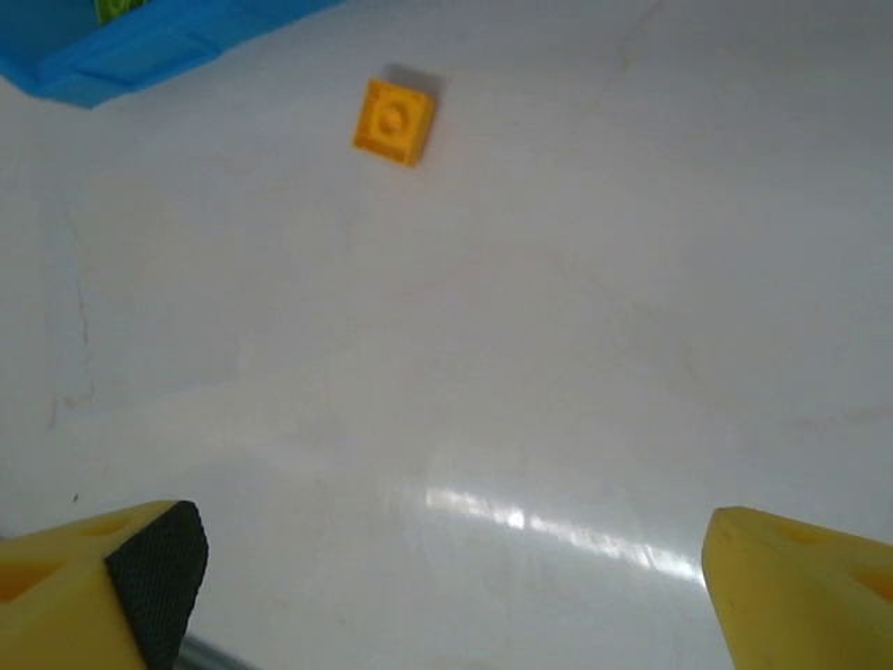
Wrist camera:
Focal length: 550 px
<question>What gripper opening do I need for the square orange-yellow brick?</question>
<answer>0.033 m.</answer>
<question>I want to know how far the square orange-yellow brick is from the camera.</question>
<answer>0.245 m.</answer>
